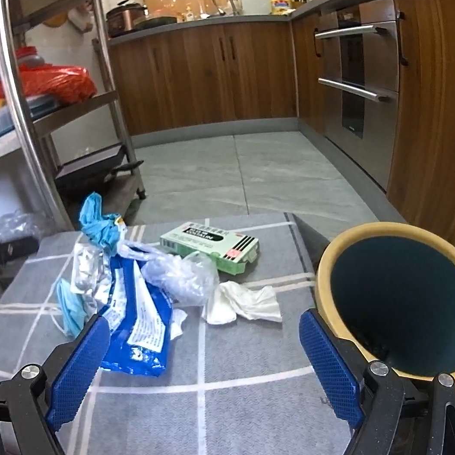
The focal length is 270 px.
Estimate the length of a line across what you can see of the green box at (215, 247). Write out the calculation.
Physical span ≈ 13.7 cm
Edge pixels: (164, 233), (255, 259)
Span in the image = √((255 − 164)² + (259 − 233)²) = 95 px
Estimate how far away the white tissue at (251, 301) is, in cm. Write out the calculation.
Physical span ≈ 7.9 cm
Edge pixels: (208, 303), (276, 300)
Span in the image = √((276 − 208)² + (303 − 300)²) = 68 px
Distance = focal length × physical span ÷ span in the image = 270 × 7.9 ÷ 68 = 31.4 cm
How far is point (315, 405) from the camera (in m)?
0.196
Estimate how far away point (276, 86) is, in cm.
139.2
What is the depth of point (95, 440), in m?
0.190
